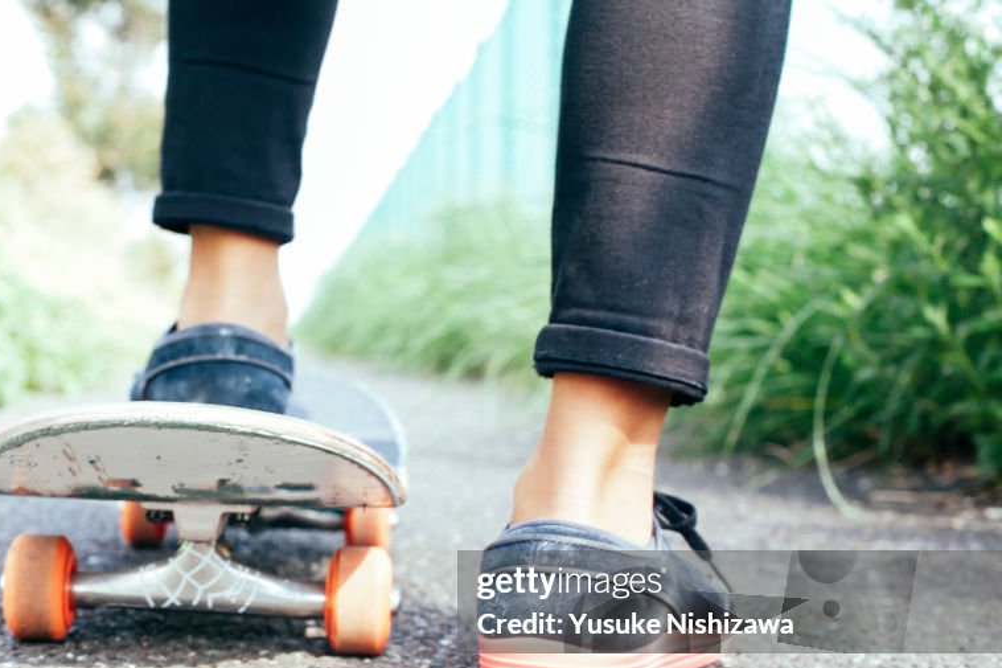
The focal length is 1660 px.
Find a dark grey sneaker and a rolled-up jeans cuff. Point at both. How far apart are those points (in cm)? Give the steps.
Dark grey sneaker: pixel (594, 607), depth: about 80.7 cm
Rolled-up jeans cuff: pixel (623, 359), depth: about 79.6 cm
Difference across the image: about 12.0 cm
Depth difference = 80.7 - 79.6 = 1.1 cm
Straight-line distance = sqrt(difference across the image^2 + depth difference^2) = sqrt(12.0^2 + 1.1^2) = 12.1 cm
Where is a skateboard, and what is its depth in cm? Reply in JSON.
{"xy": [205, 500], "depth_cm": 86.3}
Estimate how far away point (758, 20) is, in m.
0.795
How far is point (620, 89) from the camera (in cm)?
79.9
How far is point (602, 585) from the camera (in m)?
0.807
